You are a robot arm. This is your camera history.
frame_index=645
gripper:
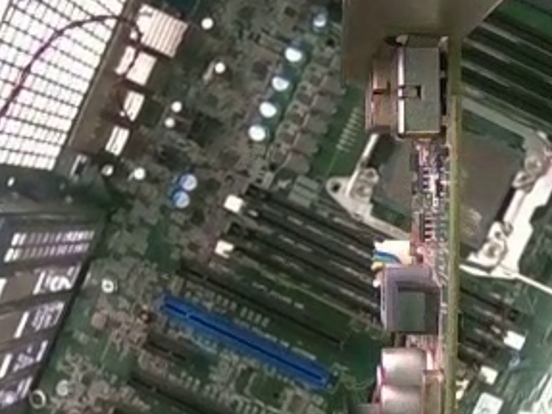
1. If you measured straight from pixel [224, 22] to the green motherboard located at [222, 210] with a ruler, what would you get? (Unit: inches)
3.6 inches
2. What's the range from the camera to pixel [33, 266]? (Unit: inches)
12.9 inches
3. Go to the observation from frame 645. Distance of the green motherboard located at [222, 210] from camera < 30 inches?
yes
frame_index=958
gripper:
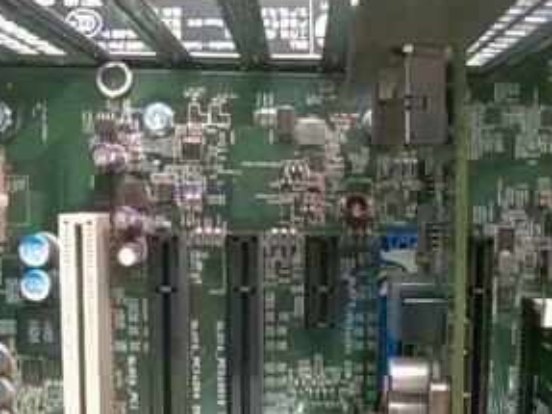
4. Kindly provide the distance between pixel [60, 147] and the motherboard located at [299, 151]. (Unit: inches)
2.5 inches
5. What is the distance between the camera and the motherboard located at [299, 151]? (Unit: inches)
8.1 inches
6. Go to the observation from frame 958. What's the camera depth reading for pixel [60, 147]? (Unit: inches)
8.1 inches
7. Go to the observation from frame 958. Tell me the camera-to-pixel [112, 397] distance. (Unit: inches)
8.1 inches
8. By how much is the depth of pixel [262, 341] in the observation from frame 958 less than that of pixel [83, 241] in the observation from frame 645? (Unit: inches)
6.6 inches
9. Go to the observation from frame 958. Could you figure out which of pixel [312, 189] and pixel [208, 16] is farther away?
pixel [312, 189]
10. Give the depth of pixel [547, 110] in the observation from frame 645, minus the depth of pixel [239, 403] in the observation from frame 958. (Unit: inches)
6.1 inches
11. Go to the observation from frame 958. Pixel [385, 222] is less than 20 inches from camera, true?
yes
